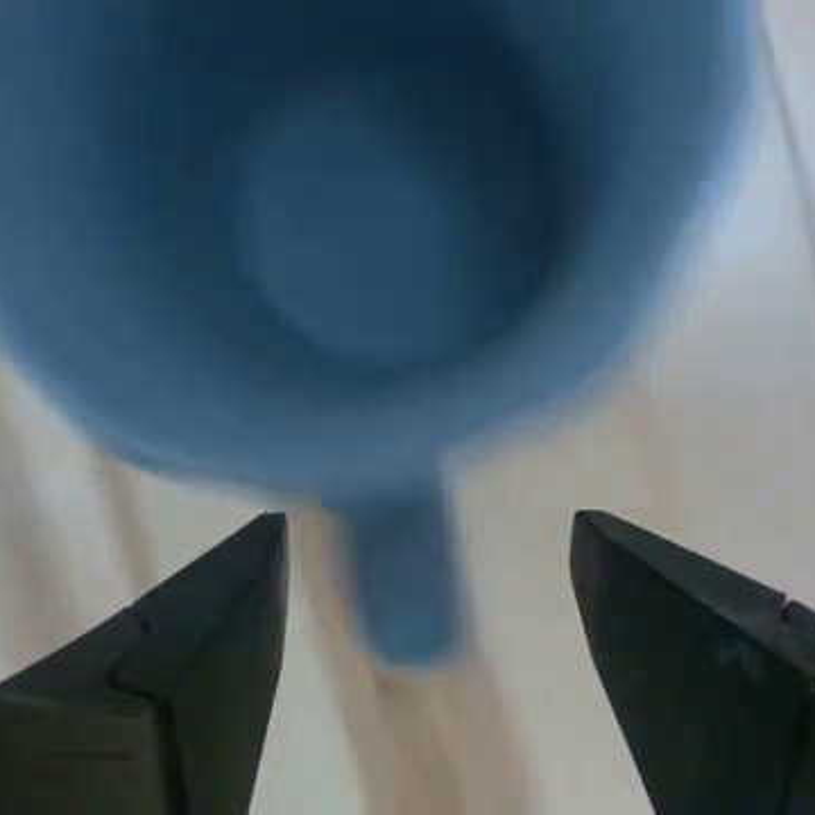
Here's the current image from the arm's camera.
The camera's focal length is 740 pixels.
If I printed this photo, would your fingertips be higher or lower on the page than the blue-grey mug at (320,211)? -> Lower
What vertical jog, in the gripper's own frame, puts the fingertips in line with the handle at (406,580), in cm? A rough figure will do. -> 4 down
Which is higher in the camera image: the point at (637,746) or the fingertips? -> The fingertips
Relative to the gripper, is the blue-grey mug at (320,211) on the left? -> Yes
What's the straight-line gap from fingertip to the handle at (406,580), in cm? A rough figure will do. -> 7
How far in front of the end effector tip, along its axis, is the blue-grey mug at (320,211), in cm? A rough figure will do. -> 8
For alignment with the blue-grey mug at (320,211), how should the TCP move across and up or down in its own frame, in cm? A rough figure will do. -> 2 left, 4 up
